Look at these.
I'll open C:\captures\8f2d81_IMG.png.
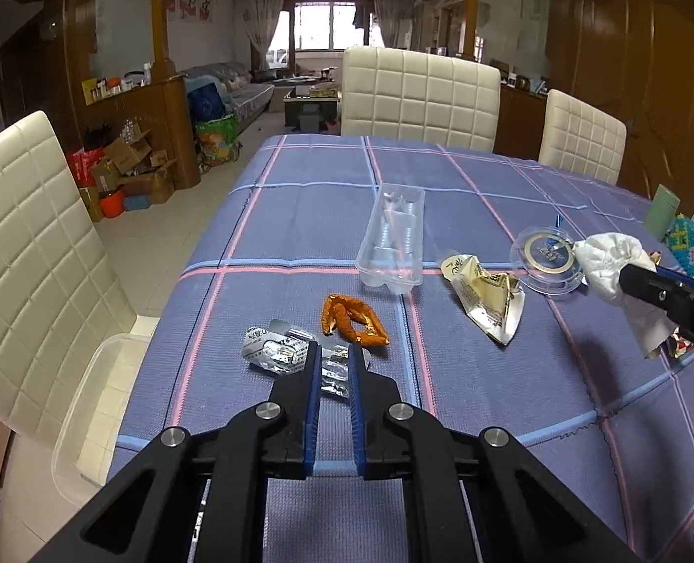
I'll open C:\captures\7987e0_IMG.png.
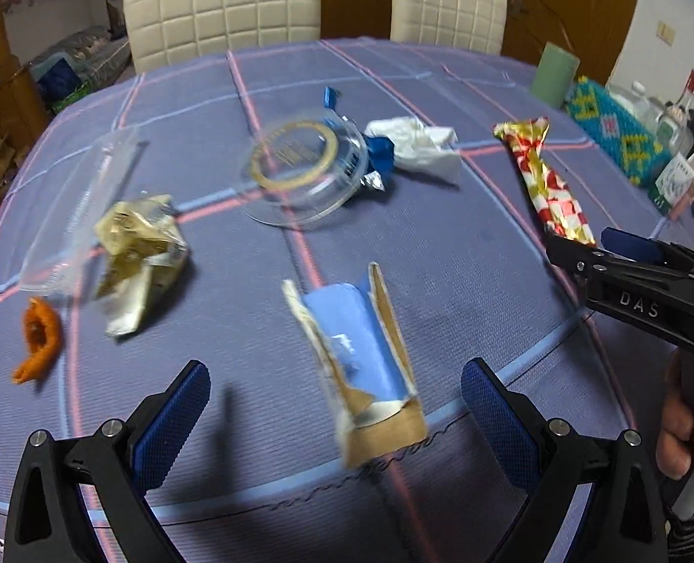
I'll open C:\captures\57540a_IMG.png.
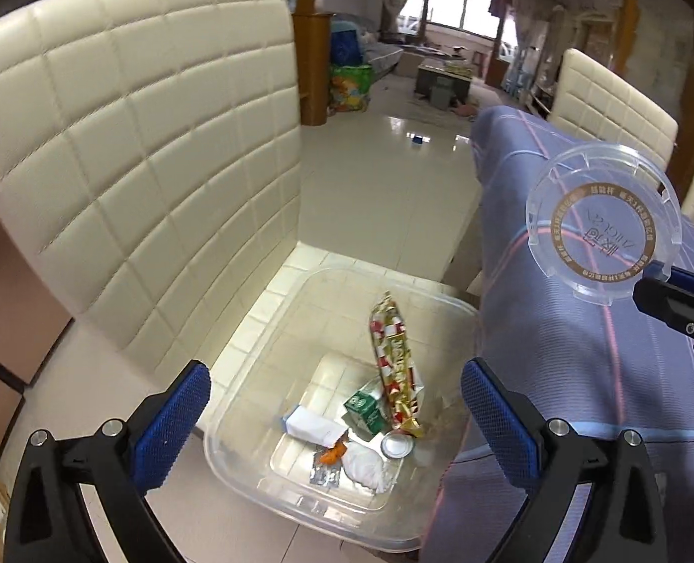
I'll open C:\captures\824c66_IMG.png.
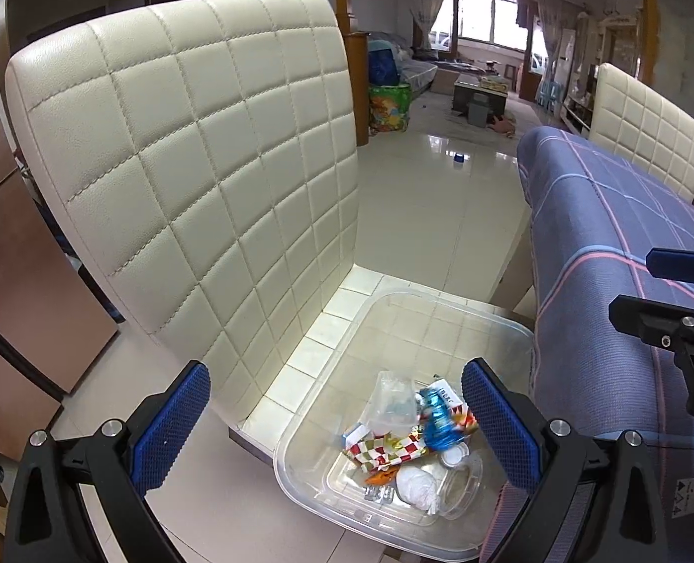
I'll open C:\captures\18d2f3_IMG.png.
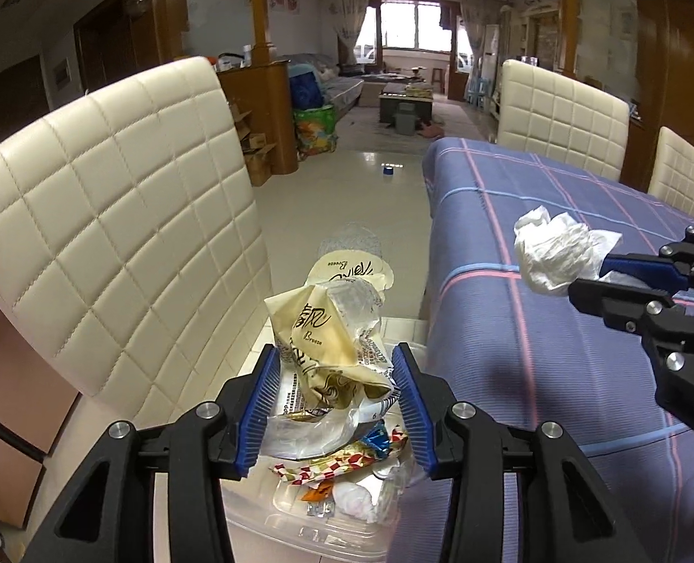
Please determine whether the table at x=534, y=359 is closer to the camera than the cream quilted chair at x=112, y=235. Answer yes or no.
yes

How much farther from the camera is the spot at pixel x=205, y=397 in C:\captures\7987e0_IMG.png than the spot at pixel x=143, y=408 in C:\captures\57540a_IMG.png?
3.3 centimeters

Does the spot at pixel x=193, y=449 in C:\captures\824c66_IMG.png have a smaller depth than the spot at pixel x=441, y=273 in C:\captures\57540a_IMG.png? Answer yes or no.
yes

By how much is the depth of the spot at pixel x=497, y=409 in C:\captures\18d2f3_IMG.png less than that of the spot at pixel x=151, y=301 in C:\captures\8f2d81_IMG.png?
105.3 centimeters

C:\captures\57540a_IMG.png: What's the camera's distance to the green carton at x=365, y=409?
35.6 centimeters

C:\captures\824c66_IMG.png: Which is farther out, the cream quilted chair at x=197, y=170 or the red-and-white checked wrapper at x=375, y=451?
the red-and-white checked wrapper

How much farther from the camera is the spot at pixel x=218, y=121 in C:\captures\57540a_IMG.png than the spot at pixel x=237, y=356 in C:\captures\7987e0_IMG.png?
14.3 centimeters

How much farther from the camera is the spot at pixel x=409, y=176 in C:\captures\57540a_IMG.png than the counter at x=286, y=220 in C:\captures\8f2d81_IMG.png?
139.4 centimeters

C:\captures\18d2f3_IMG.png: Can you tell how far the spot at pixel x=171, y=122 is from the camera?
29.2 centimeters

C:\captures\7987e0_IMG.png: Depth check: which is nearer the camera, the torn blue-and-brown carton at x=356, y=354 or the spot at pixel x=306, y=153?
the torn blue-and-brown carton at x=356, y=354

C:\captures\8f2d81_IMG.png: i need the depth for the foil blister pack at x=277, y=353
17.6 centimeters

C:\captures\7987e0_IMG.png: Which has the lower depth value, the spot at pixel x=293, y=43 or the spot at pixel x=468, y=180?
the spot at pixel x=468, y=180

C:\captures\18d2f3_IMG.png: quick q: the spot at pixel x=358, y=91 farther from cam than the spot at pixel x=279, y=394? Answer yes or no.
yes

